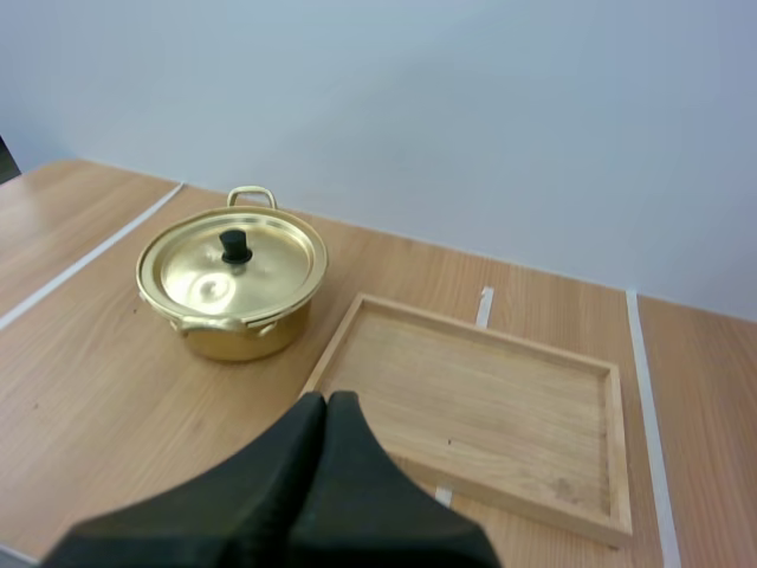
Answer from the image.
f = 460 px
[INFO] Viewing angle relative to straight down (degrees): 49 degrees
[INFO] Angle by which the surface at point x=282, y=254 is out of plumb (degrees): 79 degrees
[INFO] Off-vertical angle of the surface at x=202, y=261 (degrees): 80 degrees
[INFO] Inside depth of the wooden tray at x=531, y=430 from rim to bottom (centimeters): 1.5 cm
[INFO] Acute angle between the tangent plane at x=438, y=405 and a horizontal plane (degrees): 0 degrees
